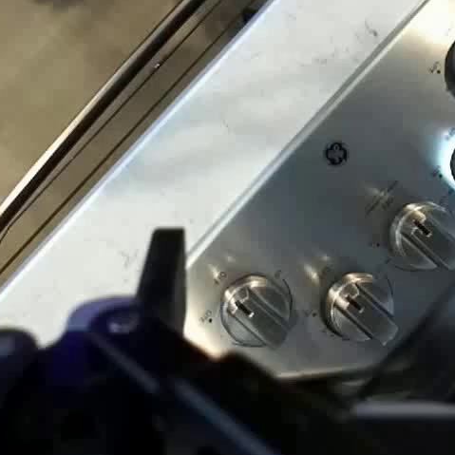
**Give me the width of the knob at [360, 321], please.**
4.2 cm

